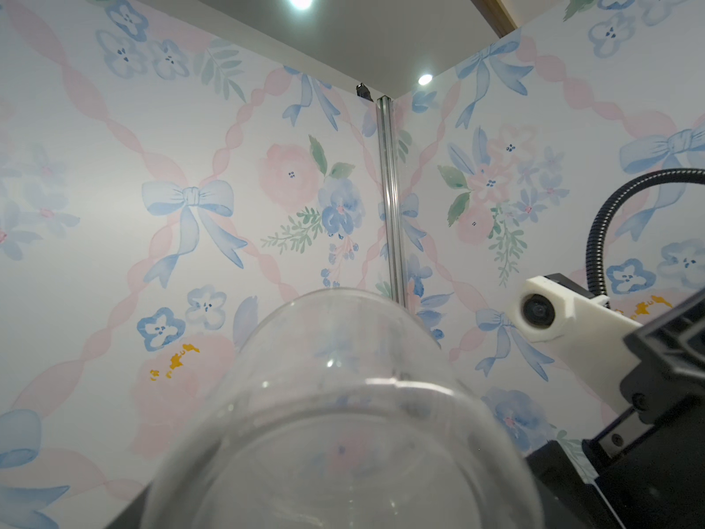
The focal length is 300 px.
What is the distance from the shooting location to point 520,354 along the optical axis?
0.66 m

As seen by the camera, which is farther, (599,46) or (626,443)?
(599,46)

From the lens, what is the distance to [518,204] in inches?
24.75

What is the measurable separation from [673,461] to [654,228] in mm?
521

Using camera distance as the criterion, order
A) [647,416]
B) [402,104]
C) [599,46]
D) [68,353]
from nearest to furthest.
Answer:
[647,416] → [68,353] → [599,46] → [402,104]

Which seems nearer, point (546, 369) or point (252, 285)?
point (252, 285)

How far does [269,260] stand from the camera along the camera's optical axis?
598 mm

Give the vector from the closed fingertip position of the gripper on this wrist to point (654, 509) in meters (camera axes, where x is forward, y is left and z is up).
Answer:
(0.042, -0.142, -0.056)

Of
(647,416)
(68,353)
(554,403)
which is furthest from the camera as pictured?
(554,403)

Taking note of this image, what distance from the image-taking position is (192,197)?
1.649 feet

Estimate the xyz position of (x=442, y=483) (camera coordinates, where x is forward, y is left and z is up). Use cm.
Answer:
(6.3, -2.0, -4.5)

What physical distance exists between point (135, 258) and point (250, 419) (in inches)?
19.21

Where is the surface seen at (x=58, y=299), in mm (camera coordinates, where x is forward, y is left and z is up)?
(379, 377, -42)

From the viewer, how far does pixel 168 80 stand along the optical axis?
0.49 meters

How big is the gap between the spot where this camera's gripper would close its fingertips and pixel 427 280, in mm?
740

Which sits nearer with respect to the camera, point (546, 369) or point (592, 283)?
point (592, 283)

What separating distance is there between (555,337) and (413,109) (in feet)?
2.43

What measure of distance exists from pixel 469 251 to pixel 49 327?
0.76m

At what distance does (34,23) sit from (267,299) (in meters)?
0.47

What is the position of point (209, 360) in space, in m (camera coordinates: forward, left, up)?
(0.507, 0.246, -0.155)

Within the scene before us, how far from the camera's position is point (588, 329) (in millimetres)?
169

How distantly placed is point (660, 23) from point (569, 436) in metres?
0.70

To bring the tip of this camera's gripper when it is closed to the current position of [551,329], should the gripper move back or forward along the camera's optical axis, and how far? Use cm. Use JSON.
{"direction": "forward", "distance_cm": 8.5}

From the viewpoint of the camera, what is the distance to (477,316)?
716mm

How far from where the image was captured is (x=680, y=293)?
473mm

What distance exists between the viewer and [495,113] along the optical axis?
64.4 cm

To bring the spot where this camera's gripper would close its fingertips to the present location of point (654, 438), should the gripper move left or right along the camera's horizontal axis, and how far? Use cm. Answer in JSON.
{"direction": "right", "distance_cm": 14.3}
